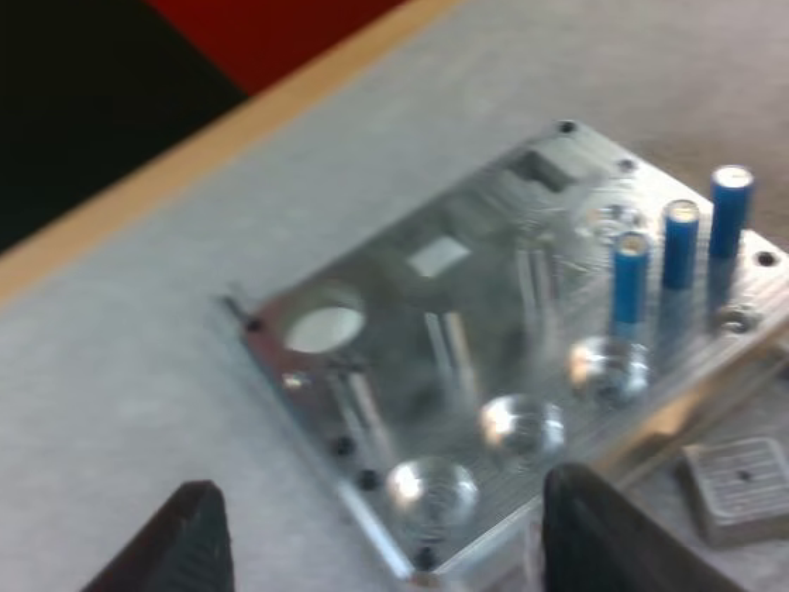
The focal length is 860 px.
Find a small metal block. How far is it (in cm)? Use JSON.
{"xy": [737, 478], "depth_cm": 38.5}
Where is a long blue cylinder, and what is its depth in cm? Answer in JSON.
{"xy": [630, 247], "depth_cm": 39.9}
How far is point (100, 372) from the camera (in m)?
0.550
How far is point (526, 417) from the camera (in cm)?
39.8
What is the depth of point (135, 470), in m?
0.497
